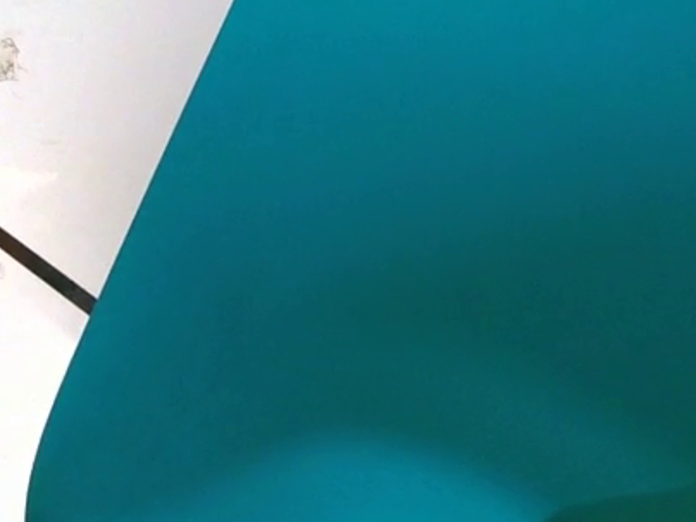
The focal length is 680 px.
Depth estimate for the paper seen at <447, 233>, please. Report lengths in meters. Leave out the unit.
0.086
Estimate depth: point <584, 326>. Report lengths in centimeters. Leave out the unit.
8.1
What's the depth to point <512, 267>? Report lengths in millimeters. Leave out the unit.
83
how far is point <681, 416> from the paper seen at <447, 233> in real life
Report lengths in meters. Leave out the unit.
0.033
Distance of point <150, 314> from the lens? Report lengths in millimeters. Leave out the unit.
103
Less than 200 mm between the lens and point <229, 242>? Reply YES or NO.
YES
